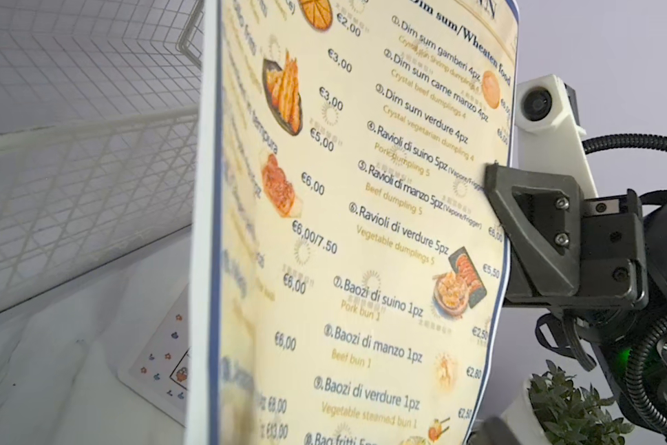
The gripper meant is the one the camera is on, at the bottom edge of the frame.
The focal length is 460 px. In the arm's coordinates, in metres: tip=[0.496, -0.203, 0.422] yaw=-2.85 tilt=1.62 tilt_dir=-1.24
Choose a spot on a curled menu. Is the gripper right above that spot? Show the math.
Curled menu: at (350, 253)
Spot straight below the gripper: below the picture
Error right in the picture ≈ -0.002 m
Error up in the picture ≈ 0.088 m
Picture right, in the arm's axes = (cos(yaw), sin(yaw)) = (cos(-2.85), sin(-2.85)) = (-0.958, -0.287)
Picture up, in the arm's axes = (-sin(yaw), cos(yaw)) = (0.287, -0.958)
Move = error right × picture right + error up × picture up = -0.002 × (-0.958, -0.287) + 0.088 × (0.287, -0.958) = (0.027, -0.084) m
New position = tip + move = (0.496, -0.203) + (0.027, -0.084) = (0.523, -0.287) m
Length of the move = √(0.027² + (-0.084)²) = 0.088 m
Lined up (within 0.02 m)? 0.088 ≥ 0.02, so no
